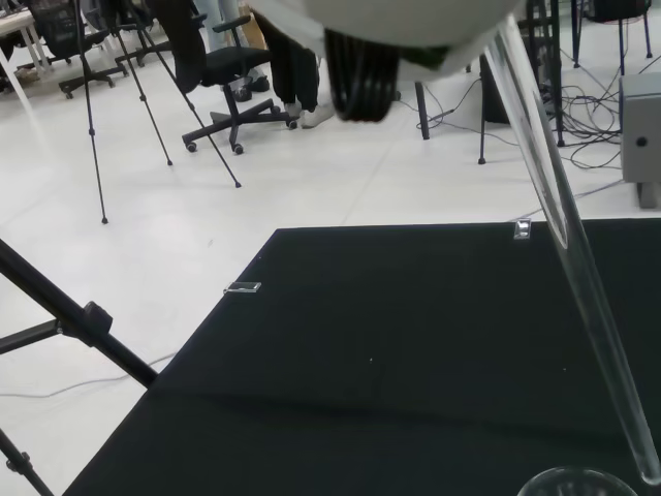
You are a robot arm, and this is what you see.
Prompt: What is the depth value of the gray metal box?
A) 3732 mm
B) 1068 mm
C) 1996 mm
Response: C)

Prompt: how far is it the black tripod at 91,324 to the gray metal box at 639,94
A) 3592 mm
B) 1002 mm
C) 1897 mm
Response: C)

